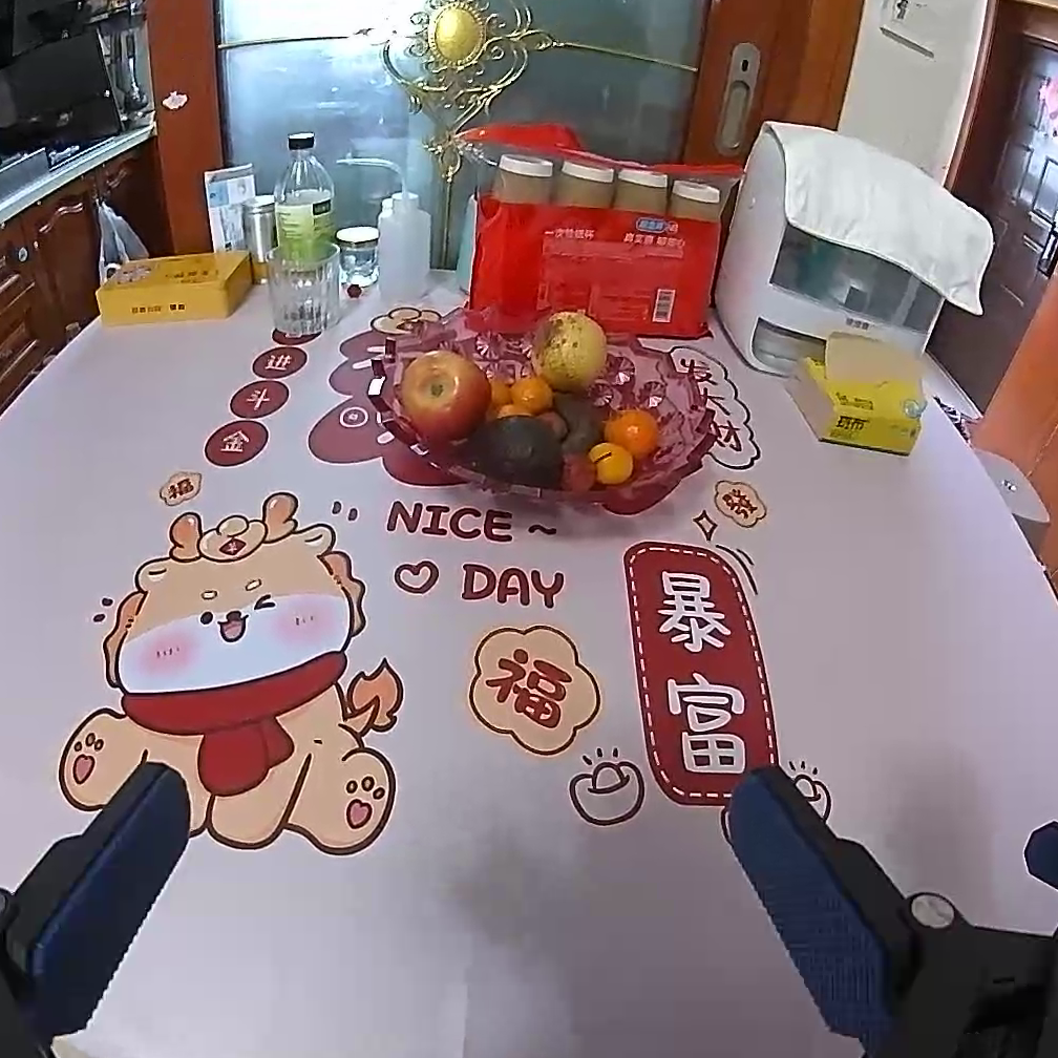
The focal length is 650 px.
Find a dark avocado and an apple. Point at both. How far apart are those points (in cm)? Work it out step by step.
Dark avocado: at (516, 450), depth ≈ 43.1 cm
Apple: at (446, 388), depth ≈ 45.4 cm
Difference across the image ≈ 7.0 cm
Depth difference = 45.4 - 43.1 = 2.3 cm
Total distance = √(difference across the image² + depth difference²) = √(7.0² + 2.3²) = 7.4 cm
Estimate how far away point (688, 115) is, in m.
0.61
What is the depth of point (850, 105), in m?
0.52
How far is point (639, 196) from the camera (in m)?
0.57
